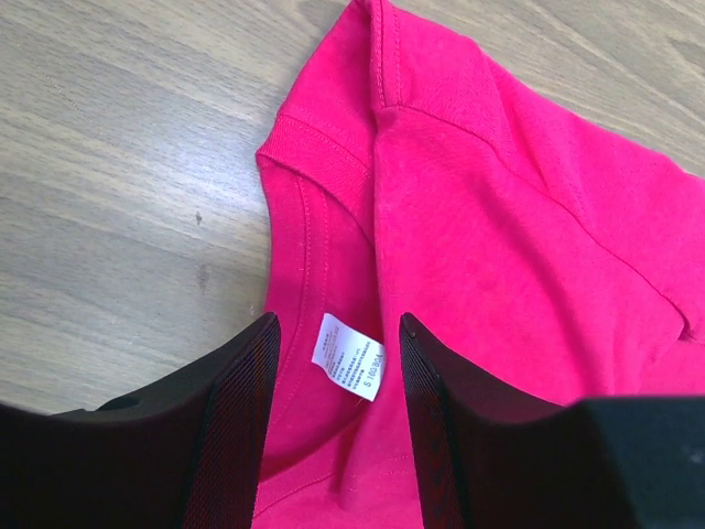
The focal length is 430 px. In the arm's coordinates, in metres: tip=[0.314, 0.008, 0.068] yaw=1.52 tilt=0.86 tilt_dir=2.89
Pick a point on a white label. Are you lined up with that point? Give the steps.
White label: pixel (350, 357)
Spot straight below the gripper: (317, 299)
Gap right in the image ~ 0.012 m
Gap up in the image ~ -0.023 m
Image right, in the arm's axes = (cos(yaw), sin(yaw)) = (cos(1.52), sin(1.52)) = (0.051, 0.999)
Image up, in the arm's axes = (-sin(yaw), cos(yaw)) = (-0.999, 0.051)
Move = gap right * image right + gap up * image up = 0.012 * (0.051, 0.999) + (-0.023) * (-0.999, 0.051) = (0.024, 0.011) m
New position = tip + move = (0.314, 0.008) + (0.024, 0.011) = (0.338, 0.019) m
Length of the move = sqrt(0.024**2 + 0.011**2) = 0.026 m
Lined up (within 0.02 m)? 0.026 >= 0.02, so no
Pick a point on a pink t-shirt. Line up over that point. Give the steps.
Pink t-shirt: pixel (434, 192)
Spot straight below the gripper: (317, 299)
Gap right in the image ~ 0.055 m
Gap up in the image ~ 0.050 m
Image right, in the arm's axes = (cos(yaw), sin(yaw)) = (cos(1.52), sin(1.52)) = (0.051, 0.999)
Image up, in the arm's axes = (-sin(yaw), cos(yaw)) = (-0.999, 0.051)
Move = gap right * image right + gap up * image up = 0.055 * (0.051, 0.999) + 0.050 * (-0.999, 0.051) = (-0.047, 0.057) m
New position = tip + move = (0.314, 0.008) + (-0.047, 0.057) = (0.267, 0.065) m
Length of the move = sqrt((-0.047)**2 + 0.057**2) = 0.074 m
Lined up to begin with (within 0.02 m)? 0.074 >= 0.02, so no
